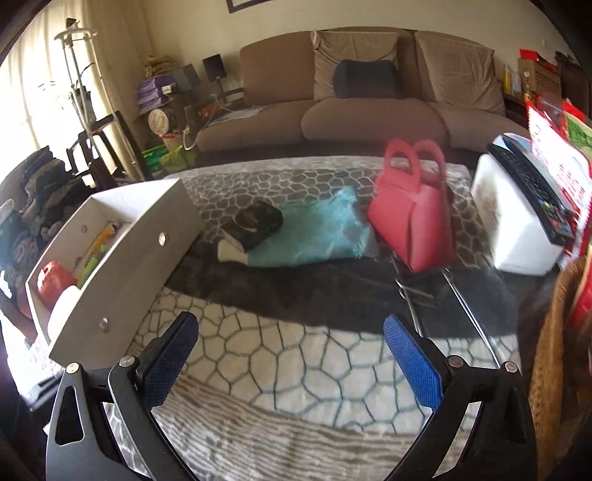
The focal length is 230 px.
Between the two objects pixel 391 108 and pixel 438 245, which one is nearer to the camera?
pixel 438 245

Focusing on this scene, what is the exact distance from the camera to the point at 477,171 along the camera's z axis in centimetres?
26.2

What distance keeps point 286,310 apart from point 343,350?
77mm

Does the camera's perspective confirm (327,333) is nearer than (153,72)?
Yes

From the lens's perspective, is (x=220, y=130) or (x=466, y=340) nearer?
(x=466, y=340)

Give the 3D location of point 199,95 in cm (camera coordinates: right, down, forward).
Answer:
(-78.5, -128.9, 153.2)

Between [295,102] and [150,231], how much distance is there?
124.4 cm

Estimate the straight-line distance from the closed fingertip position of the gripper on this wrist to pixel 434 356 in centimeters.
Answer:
8.3

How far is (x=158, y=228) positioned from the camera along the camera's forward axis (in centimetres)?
28.0

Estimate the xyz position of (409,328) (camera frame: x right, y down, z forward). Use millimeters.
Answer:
(54, 38, 88)

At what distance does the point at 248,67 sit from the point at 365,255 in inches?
64.26

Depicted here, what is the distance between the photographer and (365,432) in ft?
0.440

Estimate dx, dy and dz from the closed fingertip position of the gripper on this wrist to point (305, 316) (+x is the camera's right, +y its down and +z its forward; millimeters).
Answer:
(14, 38, 102)

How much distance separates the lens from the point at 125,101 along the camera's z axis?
124.6 cm

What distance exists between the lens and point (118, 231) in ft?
1.458

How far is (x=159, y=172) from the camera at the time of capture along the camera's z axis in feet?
4.852

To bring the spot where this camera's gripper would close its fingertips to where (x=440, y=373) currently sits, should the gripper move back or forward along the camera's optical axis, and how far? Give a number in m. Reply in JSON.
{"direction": "back", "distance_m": 0.073}

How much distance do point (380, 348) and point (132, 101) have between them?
227.0 cm

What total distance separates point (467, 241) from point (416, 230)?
0.444 feet

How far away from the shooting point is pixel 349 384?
0.169m

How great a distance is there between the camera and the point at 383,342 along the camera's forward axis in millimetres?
191

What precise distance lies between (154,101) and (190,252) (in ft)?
6.089

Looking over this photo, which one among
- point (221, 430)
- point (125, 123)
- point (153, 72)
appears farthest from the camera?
point (153, 72)

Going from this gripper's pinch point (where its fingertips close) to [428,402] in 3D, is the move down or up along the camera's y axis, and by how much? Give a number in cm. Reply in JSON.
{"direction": "down", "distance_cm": 2.0}

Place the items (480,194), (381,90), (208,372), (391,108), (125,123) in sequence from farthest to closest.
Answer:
(125,123) → (381,90) → (391,108) → (480,194) → (208,372)

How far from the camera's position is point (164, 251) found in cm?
29.4

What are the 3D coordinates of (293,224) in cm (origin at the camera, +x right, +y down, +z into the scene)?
(0.4, -2.9, 32.5)
